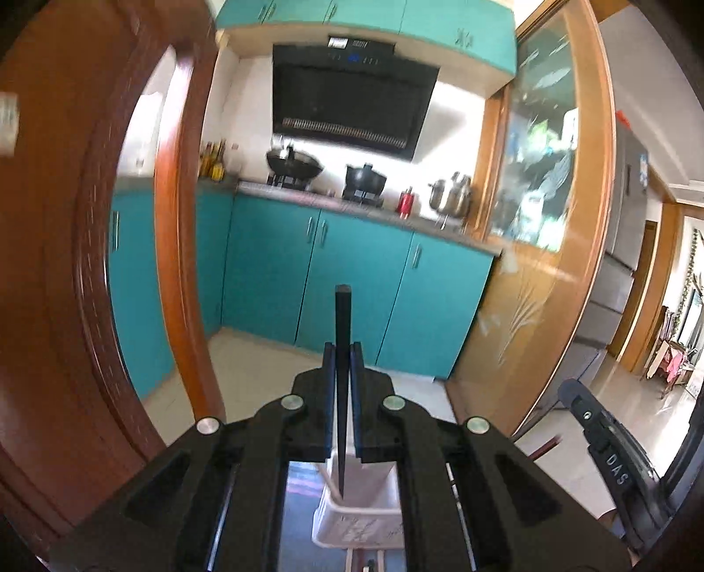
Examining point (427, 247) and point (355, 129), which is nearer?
point (427, 247)

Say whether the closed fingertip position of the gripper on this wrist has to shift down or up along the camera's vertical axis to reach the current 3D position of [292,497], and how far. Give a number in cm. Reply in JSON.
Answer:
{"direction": "down", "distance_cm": 26.4}

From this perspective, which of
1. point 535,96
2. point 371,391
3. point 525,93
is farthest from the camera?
point 525,93

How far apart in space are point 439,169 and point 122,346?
1843 millimetres

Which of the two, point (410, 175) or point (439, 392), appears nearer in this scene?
point (439, 392)

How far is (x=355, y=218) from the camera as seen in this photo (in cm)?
116.8

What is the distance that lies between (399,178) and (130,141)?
4.740ft

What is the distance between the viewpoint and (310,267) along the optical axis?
1.248 meters

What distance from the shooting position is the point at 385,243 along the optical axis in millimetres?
1187

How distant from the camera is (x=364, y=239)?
1.191 m

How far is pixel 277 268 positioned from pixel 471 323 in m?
1.003

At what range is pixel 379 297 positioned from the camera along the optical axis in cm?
126.1

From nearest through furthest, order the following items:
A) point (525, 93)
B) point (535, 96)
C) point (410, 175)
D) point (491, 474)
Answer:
point (491, 474) < point (535, 96) < point (525, 93) < point (410, 175)

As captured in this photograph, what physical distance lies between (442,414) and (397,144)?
4.960 feet

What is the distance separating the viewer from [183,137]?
0.621ft

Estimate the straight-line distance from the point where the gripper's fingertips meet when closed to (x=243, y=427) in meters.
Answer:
0.066

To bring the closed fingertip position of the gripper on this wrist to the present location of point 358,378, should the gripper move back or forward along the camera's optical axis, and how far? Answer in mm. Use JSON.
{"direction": "back", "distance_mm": 35}

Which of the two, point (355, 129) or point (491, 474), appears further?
point (355, 129)

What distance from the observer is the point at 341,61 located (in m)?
1.080

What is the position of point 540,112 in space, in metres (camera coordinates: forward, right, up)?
(0.821, 0.957, 0.813)

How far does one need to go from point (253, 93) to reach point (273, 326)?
61.04 inches

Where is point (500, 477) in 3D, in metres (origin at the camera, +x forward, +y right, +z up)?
(0.046, 0.040, -0.049)

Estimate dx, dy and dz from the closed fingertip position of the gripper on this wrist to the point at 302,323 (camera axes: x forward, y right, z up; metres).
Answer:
(1.205, -0.185, -0.165)

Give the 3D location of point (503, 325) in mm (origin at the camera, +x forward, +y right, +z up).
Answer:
(1001, 700, -179)

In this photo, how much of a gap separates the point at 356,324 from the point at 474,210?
1023 mm

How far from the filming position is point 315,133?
1.466 m

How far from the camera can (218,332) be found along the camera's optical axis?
4.439 feet
